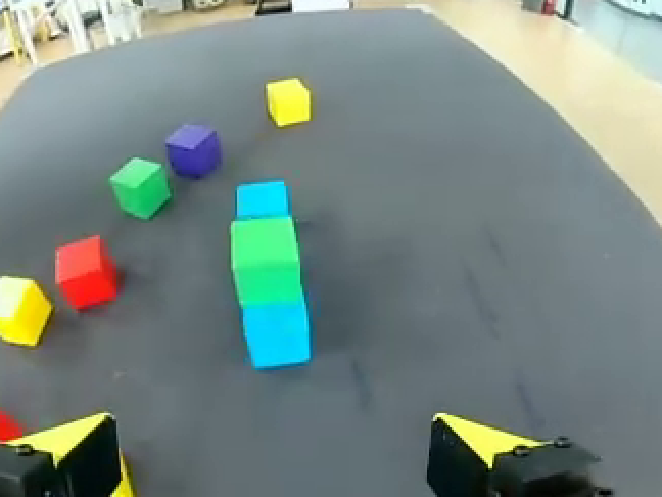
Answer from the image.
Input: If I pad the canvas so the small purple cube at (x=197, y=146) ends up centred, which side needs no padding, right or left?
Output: Right
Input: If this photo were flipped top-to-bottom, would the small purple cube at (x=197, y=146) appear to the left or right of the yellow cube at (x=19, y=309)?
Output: Right
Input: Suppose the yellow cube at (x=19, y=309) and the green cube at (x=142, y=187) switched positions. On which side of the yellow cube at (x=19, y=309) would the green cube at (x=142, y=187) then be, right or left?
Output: Left
